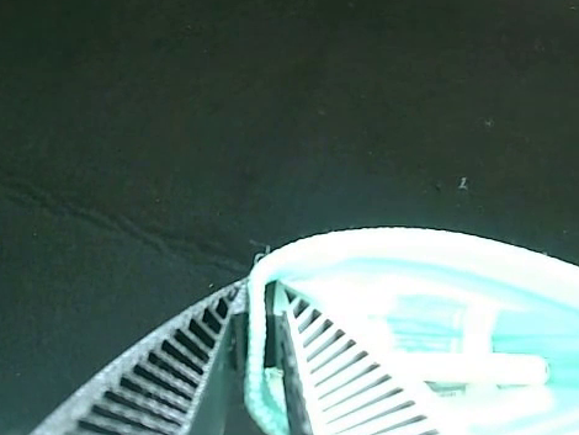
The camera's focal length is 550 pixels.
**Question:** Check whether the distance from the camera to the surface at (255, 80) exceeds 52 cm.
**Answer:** No

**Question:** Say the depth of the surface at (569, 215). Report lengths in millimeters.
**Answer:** ~298 mm

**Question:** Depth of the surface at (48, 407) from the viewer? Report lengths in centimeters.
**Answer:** ~28.2 cm

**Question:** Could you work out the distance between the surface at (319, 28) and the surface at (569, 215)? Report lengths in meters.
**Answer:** ~0.182 m

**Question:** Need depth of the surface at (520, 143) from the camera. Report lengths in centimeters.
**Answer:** ~31.3 cm

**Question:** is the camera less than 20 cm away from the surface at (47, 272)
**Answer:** No

